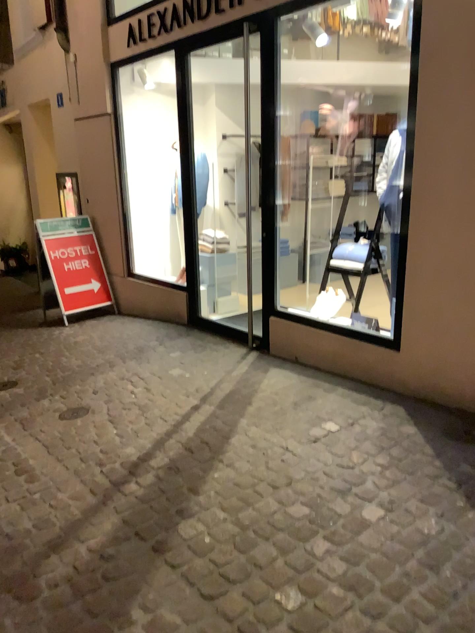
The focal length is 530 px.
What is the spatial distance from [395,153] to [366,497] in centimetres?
233

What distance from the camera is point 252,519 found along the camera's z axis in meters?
2.18

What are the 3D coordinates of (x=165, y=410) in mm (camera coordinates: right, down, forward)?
(-450, 643, 3350)

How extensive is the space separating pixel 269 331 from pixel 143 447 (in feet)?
5.40

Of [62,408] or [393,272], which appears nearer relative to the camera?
[62,408]

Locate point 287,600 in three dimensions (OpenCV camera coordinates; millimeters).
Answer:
(166, 957, 1727)

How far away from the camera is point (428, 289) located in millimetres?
3068

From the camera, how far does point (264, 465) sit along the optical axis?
2.60 m

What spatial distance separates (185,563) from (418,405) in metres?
1.78

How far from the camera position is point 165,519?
7.27 ft

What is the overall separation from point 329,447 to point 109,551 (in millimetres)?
1213

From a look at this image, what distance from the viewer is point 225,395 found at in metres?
3.53

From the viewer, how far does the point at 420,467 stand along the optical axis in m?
2.47

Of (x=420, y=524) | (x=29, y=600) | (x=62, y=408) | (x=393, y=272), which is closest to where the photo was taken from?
(x=29, y=600)

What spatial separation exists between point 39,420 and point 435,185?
2.76 metres

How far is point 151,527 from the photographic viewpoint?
2.18 metres

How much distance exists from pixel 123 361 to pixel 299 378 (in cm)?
151

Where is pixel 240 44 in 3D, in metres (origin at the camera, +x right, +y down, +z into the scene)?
(0.03, -1.92, 3.82)

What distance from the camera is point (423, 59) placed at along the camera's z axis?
282 centimetres

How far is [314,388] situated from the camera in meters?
3.55

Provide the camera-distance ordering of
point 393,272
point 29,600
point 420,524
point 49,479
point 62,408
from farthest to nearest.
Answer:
point 393,272 → point 62,408 → point 49,479 → point 420,524 → point 29,600

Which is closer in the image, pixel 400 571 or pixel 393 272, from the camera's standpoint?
pixel 400 571

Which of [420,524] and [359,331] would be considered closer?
[420,524]
